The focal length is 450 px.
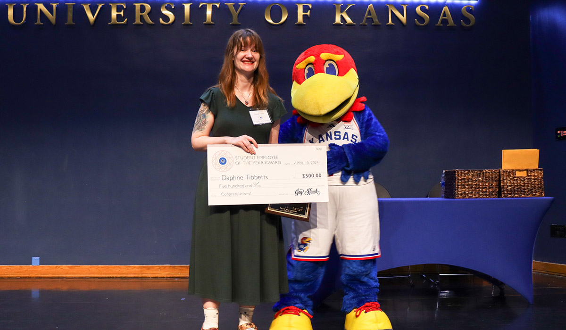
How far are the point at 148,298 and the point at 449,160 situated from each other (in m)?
3.06

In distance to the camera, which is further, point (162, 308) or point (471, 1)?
point (471, 1)

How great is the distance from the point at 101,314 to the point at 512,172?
9.57 ft

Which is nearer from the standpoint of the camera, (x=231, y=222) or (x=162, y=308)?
(x=231, y=222)

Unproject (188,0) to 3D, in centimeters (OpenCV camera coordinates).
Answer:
(-93, -162, 439)

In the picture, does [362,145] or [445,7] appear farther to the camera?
[445,7]

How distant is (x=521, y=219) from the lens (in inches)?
120

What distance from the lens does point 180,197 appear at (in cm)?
432

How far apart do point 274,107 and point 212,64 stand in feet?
7.97

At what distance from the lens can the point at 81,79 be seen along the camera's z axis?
14.2ft

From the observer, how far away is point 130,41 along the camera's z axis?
4352 millimetres

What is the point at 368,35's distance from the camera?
445 cm

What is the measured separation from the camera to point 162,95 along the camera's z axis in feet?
14.3

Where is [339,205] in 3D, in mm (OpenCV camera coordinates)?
(293, 210, 2316)

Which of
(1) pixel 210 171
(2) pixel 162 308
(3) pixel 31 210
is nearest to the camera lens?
(1) pixel 210 171

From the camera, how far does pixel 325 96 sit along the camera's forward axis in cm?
222

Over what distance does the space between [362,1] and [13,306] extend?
13.0 ft

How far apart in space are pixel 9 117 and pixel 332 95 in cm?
355

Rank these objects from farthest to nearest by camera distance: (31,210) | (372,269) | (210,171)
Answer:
1. (31,210)
2. (372,269)
3. (210,171)

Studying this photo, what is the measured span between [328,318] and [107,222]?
8.33 feet

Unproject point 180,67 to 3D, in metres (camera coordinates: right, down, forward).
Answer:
(-1.01, -0.96, 4.38)

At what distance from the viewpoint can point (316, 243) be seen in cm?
228

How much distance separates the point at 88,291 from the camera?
11.8 feet
